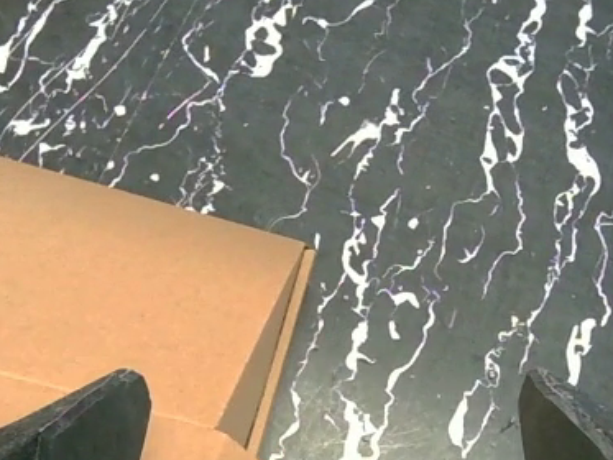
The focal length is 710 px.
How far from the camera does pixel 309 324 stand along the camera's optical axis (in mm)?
406

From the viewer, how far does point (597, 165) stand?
17.82 inches

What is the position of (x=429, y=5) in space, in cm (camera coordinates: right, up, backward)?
(8.4, 14.9, -48.8)

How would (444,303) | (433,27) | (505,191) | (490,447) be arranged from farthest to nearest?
(433,27) → (505,191) → (444,303) → (490,447)

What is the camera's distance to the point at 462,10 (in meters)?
0.488

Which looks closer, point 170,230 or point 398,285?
point 170,230

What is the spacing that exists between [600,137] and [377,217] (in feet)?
0.531

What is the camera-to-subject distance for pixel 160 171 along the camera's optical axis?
435 millimetres

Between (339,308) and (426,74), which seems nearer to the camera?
(339,308)

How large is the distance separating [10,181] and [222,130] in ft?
0.434

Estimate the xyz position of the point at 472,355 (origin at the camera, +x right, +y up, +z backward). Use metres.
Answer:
(0.097, -0.073, -0.404)

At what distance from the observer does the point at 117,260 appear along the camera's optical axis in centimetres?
29.0

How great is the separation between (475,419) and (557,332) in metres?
0.074

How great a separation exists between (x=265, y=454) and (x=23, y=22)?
30.2 cm

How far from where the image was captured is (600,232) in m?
0.436

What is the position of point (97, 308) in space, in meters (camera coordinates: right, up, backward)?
(-0.070, -0.027, -0.245)

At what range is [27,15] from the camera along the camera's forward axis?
467mm

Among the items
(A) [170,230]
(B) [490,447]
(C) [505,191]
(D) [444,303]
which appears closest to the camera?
(A) [170,230]

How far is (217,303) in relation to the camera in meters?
0.273

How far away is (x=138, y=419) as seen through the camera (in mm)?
145

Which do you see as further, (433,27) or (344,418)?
(433,27)

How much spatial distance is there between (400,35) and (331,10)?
0.048 meters

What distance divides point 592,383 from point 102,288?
28.7 cm
